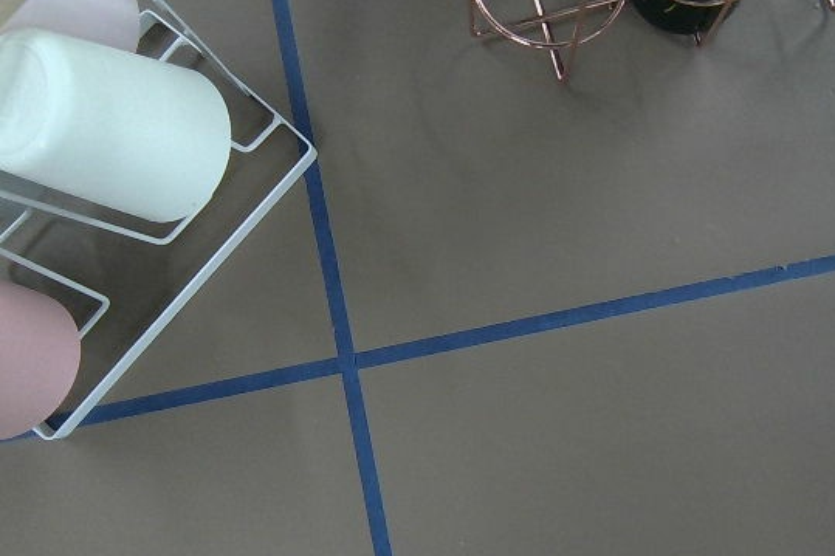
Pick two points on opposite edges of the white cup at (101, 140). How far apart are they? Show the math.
Real span ≈ 6.4 cm
Opposite edges: (85, 198), (127, 52)
Apparent span = sqrt((127 - 85)^2 + (198 - 52)^2) = 152 px
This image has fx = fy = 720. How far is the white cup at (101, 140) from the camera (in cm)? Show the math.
Distance = focal length * real span / apparent span = 720 * 6.4 / 152 = 30.3 cm
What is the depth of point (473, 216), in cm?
43.3
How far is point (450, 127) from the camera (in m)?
0.438
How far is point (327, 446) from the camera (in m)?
0.420
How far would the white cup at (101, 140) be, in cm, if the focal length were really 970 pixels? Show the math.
Distance = focal length * real span / apparent span = 970 * 6.4 / 152 = 40.8 cm
